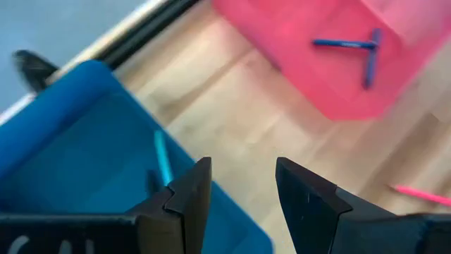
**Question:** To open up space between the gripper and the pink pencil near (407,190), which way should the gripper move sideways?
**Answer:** Left.

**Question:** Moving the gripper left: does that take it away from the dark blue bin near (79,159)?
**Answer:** No.

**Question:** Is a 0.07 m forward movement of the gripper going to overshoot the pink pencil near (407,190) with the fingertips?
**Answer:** No.

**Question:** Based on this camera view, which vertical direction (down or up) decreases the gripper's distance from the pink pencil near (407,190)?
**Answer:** Down.

